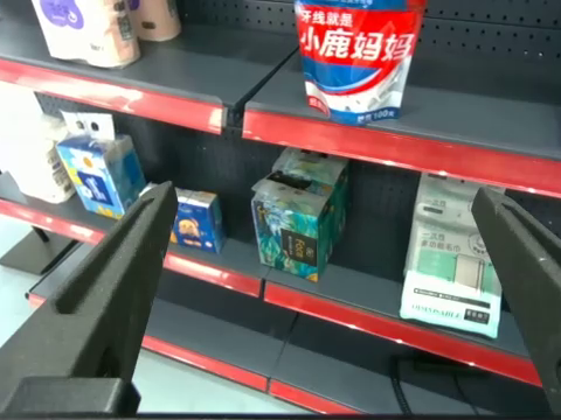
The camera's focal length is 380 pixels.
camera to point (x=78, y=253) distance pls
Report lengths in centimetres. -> about 127.4 cm
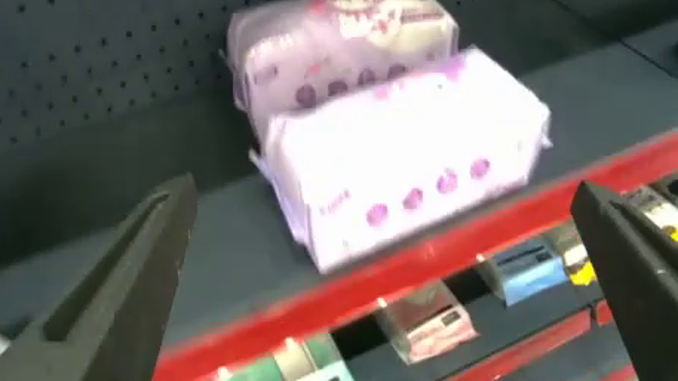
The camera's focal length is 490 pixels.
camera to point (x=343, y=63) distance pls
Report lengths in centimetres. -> about 45.1 cm
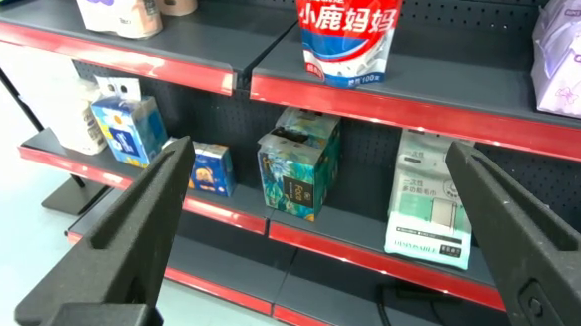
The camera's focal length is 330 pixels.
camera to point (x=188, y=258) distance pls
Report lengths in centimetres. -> about 105.1 cm
